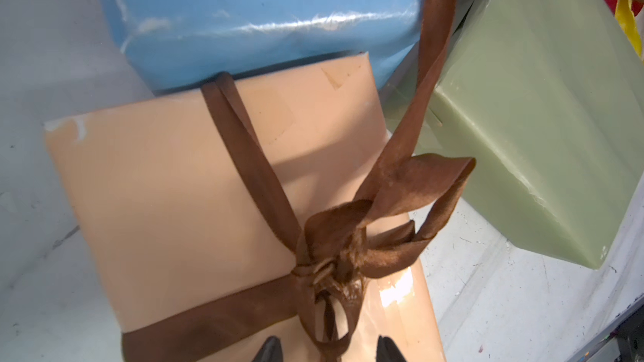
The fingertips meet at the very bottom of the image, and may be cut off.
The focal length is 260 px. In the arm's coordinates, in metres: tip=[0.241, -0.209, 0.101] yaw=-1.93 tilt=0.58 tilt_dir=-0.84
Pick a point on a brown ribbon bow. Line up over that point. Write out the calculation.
Brown ribbon bow: pixel (342, 254)
Going straight down, the gripper lands at: (330, 344)
Error right in the picture: about 0.001 m
Error up in the picture: about 0.034 m
Picture right, in the arm's axes = (cos(yaw), sin(yaw)) = (cos(-1.93), sin(-1.93)) = (-0.352, -0.936)
Picture up, in the arm's axes = (-sin(yaw), cos(yaw)) = (0.936, -0.352)
Move = error right * picture right + error up * picture up = 0.001 * (-0.352, -0.936) + 0.034 * (0.936, -0.352) = (0.031, -0.013) m
Goal = tip + move = (0.241, -0.209) + (0.031, -0.013) = (0.272, -0.222) m
Length of the move = sqrt(0.031^2 + (-0.013)^2) = 0.034 m
Lined up already (within 0.02 m)? 0.034 >= 0.02, so no
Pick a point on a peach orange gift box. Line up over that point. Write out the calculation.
Peach orange gift box: pixel (179, 202)
Going straight down, the gripper lands at: (330, 344)
Error right in the picture: about -0.056 m
Error up in the picture: about 0.052 m
Picture right, in the arm's axes = (cos(yaw), sin(yaw)) = (cos(-1.93), sin(-1.93)) = (-0.352, -0.936)
Picture up, in the arm's axes = (-sin(yaw), cos(yaw)) = (0.936, -0.352)
Move = error right * picture right + error up * picture up = -0.056 * (-0.352, -0.936) + 0.052 * (0.936, -0.352) = (0.068, 0.034) m
Goal = tip + move = (0.241, -0.209) + (0.068, 0.034) = (0.309, -0.175) m
Length of the move = sqrt(0.068^2 + 0.034^2) = 0.076 m
Lined up already (within 0.02 m)? 0.076 >= 0.02, so no
